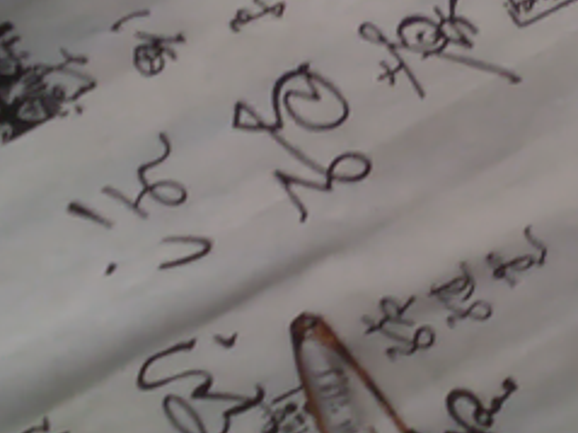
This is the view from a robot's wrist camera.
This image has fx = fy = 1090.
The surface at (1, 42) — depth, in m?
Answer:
0.334 m
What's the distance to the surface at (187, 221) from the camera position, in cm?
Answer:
33.0 cm
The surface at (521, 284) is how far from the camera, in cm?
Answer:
31.7 cm
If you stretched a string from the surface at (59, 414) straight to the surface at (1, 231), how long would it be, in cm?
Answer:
5.6 cm
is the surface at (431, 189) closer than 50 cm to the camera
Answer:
Yes
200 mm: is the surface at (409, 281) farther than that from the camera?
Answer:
Yes
